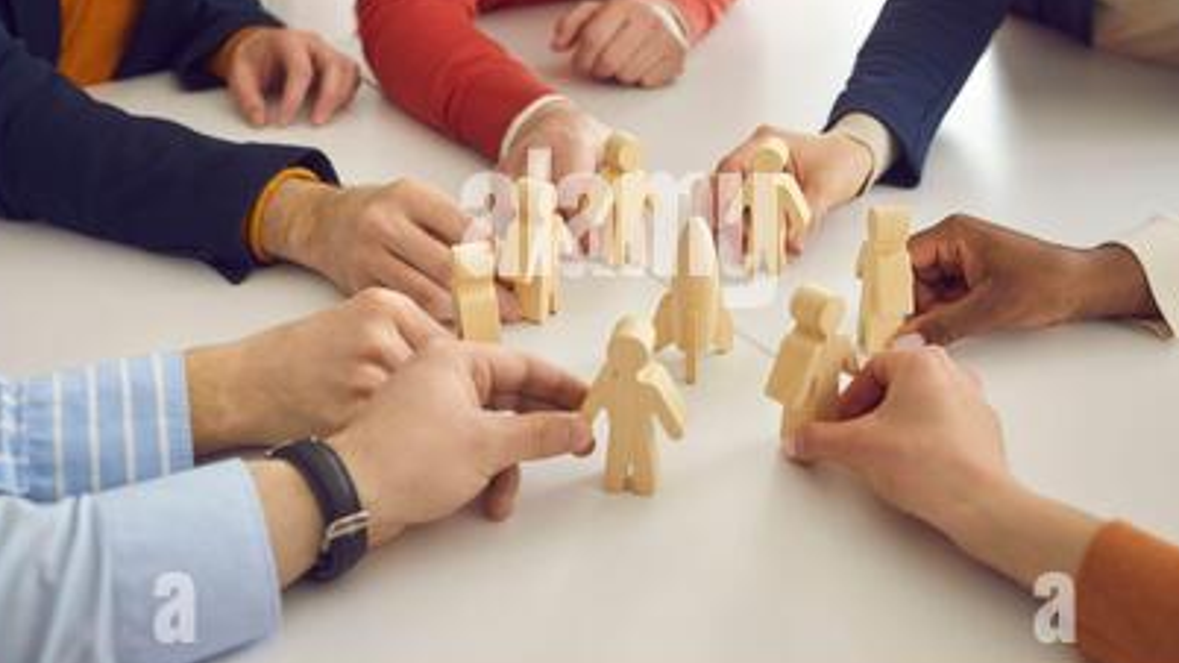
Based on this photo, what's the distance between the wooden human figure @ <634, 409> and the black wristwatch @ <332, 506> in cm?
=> Approx. 15.8 centimeters.
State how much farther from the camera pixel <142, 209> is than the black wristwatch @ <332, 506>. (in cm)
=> Approx. 30.9 centimeters.
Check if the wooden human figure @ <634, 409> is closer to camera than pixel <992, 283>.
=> Yes.
